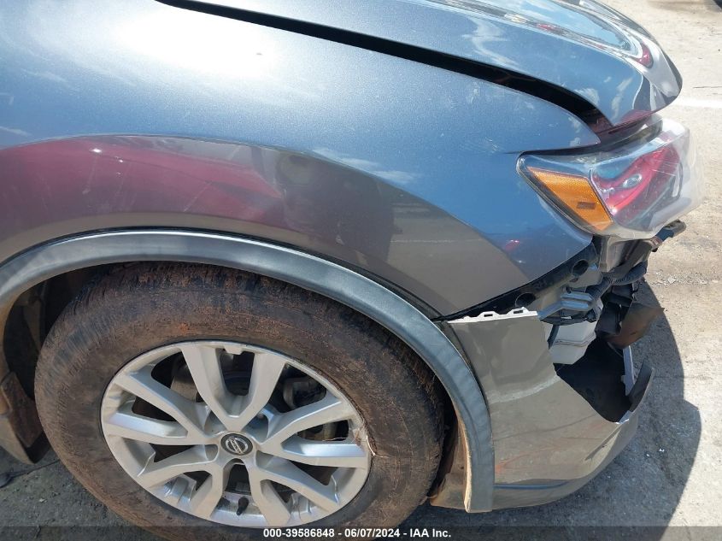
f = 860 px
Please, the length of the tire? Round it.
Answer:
about 0.7 meters
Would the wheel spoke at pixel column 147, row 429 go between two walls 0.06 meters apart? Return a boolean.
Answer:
true
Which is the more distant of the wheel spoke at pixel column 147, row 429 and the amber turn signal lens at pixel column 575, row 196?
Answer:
the wheel spoke
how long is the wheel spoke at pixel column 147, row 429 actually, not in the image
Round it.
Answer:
about 0.2 meters
